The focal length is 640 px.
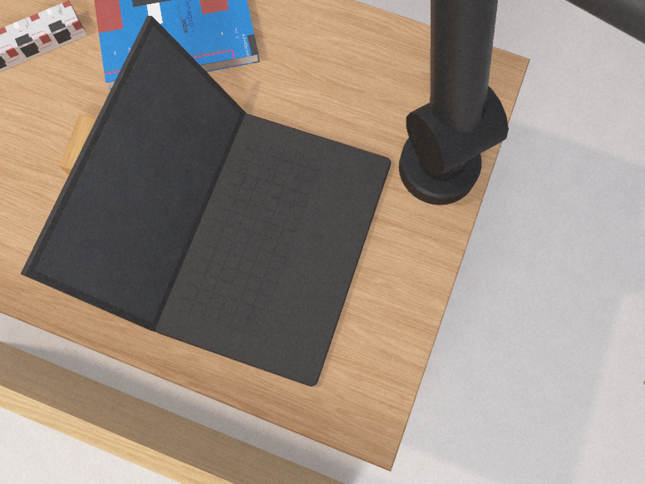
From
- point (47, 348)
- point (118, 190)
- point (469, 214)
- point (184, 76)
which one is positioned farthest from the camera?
point (47, 348)

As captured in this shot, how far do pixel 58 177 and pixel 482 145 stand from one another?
584mm

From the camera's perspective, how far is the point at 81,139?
2.924ft

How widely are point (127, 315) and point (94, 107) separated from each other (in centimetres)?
33.6

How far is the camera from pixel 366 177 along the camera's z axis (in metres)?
0.896

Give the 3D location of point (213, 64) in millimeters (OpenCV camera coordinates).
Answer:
(-161, -262, 944)

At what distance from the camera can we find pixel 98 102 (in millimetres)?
940

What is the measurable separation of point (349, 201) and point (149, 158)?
0.898 feet

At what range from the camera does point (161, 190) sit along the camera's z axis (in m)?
0.810

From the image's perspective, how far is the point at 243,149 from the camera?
90.7cm

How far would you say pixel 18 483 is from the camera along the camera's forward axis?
4.643 feet

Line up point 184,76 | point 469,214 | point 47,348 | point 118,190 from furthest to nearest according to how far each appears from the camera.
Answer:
point 47,348 → point 469,214 → point 184,76 → point 118,190

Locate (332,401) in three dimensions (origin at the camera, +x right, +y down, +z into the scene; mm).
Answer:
(13, 205, 820)

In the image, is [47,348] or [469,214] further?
[47,348]

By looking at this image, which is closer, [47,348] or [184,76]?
[184,76]

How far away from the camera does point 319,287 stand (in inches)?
33.49

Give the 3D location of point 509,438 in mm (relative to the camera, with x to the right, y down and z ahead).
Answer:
(424, 446, 1448)

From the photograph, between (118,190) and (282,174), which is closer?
(118,190)

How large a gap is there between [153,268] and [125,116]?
193 mm

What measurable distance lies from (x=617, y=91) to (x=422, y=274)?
1147 millimetres

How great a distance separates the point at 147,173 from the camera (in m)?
0.787

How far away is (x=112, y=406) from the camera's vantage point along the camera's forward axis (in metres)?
1.006

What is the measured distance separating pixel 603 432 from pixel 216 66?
3.839 feet
